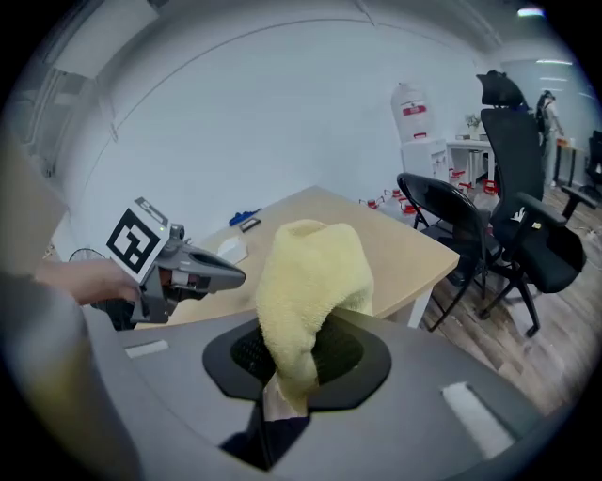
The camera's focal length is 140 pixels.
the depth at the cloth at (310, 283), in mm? 76 millimetres.
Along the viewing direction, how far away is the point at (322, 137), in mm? 905 millimetres.
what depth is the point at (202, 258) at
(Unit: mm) 202 millimetres.
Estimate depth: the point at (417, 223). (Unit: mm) 679 millimetres.
